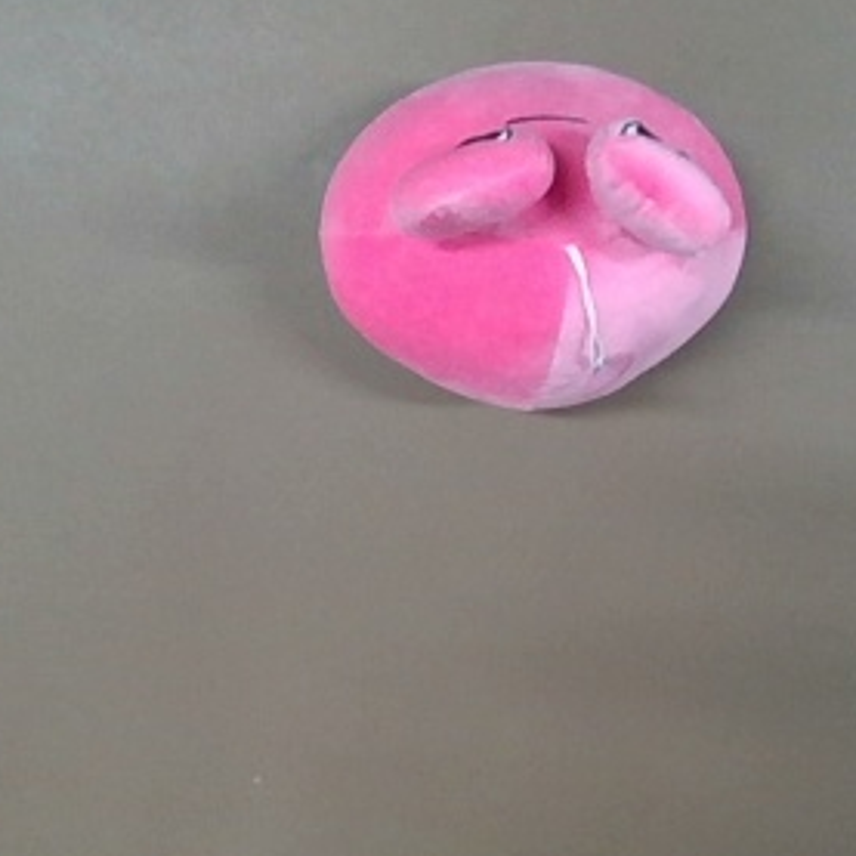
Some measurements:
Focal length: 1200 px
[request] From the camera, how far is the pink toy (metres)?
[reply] 0.459 m.
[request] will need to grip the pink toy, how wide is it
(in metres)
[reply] I'd put it at 0.163 m.
